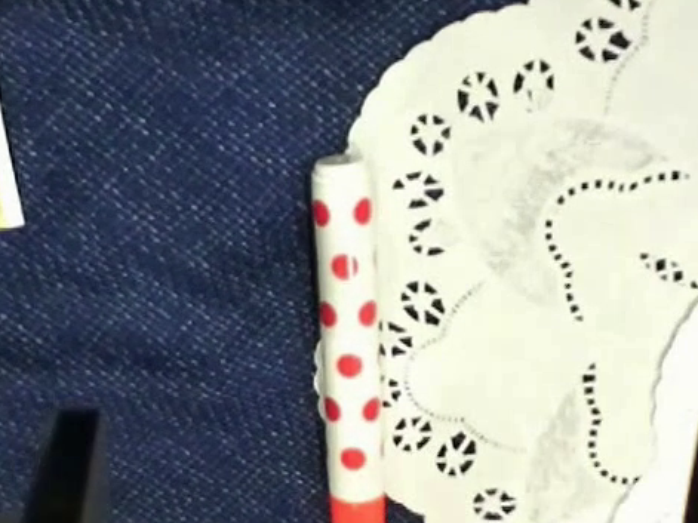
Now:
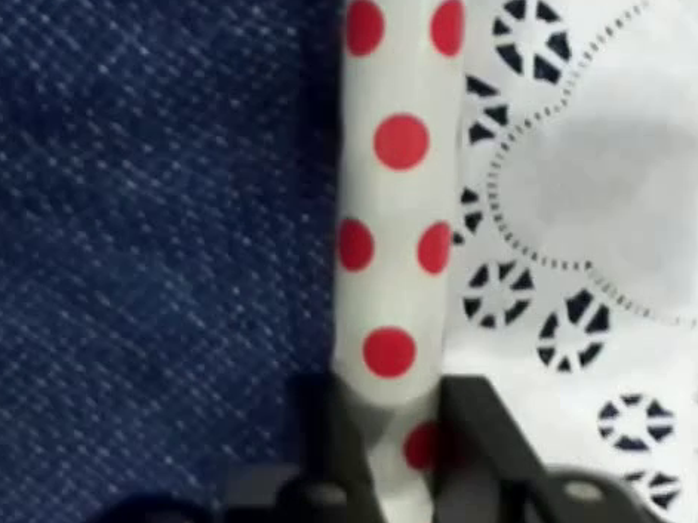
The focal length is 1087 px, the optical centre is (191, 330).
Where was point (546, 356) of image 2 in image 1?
[441, 467]
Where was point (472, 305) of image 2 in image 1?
[397, 439]
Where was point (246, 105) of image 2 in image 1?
[266, 346]
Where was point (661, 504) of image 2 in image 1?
out of view
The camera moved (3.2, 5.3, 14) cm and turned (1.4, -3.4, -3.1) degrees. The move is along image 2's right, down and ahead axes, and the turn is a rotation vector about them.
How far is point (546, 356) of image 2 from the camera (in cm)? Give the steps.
Match in image 1: (441, 467)
Lens distortion: small
With the camera's turn undone = (441, 467) rotated by (-1.4, 3.4, 3.1) degrees = (502, 512)
Shift in y = 512 - 356 = 156 px
Pixels from centre = 512 - 330 = 182 px
Depth = (focal length * move down - pixels from centre * move ahead) / shift = (1087 * 5.3 - 182 * 14) / 156 = (5761.1 - 2548) / 156 = 3213.1 / 156 = 20.6 cm
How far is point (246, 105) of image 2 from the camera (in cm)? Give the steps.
Match in image 1: (266, 346)
Lens distortion: small
With the camera's turn undone = (266, 346) rotated by (-1.4, 3.4, 3.1) degrees = (329, 379)
Shift in y = 379 - 105 = 274 px
Pixels from centre = 379 - 330 = 49 px
Depth = (focal length * move down - pixels from centre * move ahead) / shift = (1087 * 5.3 - 49 * 14) / 274 = (5761.1 - 686) / 274 = 5075.1 / 274 = 18.5 cm
